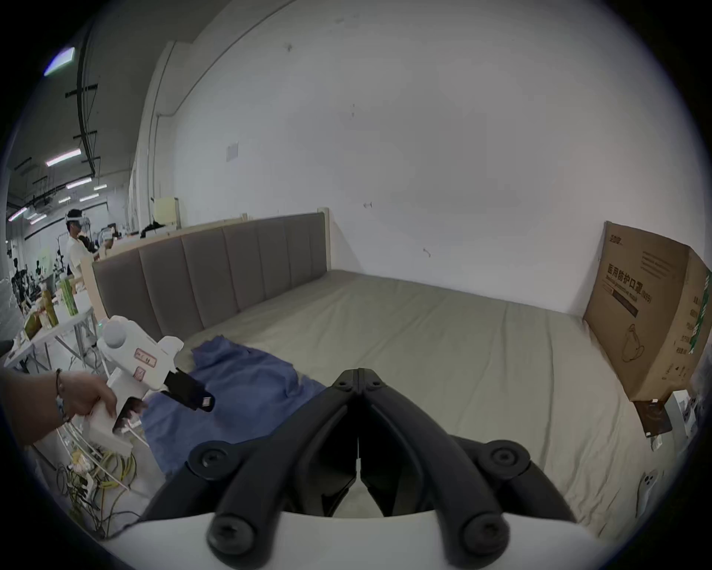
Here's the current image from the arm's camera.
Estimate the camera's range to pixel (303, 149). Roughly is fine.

115 cm

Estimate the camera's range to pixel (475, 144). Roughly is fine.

71 cm

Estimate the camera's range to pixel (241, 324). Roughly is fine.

69 cm

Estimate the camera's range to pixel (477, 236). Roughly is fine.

86 cm

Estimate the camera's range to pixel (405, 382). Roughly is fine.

46 cm

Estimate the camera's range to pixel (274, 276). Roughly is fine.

92 cm

